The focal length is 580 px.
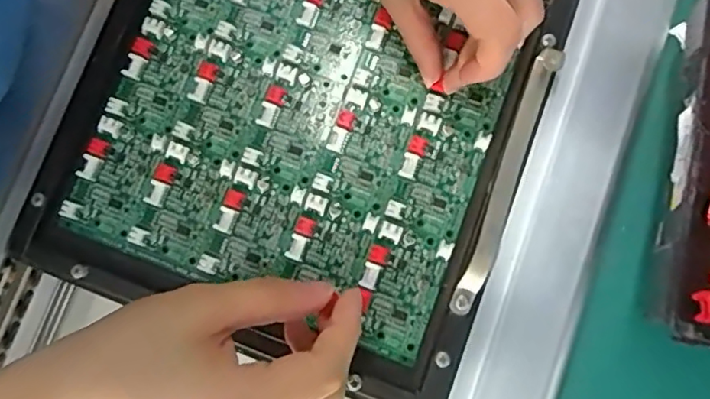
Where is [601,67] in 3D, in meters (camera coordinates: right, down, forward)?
(0.127, -0.069, 0.306)

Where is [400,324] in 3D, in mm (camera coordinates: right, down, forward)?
(21, 61, 293)

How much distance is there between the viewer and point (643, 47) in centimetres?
30.3

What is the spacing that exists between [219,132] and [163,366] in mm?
137

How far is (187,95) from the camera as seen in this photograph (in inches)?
12.10

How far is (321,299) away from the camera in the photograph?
0.785ft

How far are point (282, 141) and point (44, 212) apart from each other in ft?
0.417

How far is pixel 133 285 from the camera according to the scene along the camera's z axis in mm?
292

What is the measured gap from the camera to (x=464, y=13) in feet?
0.780

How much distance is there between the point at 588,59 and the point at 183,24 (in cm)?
21.7

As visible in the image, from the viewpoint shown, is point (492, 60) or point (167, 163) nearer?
point (492, 60)

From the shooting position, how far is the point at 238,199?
0.984 feet

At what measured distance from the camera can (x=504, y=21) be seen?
0.774 feet

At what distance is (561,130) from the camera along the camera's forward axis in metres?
0.305

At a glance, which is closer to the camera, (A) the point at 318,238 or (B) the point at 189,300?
(B) the point at 189,300

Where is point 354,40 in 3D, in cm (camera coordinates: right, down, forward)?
(-0.1, -8.5, 30.9)

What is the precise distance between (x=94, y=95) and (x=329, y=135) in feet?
0.419

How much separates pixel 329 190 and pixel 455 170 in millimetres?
65

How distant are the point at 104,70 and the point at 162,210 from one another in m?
0.082

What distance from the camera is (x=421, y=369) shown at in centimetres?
29.0
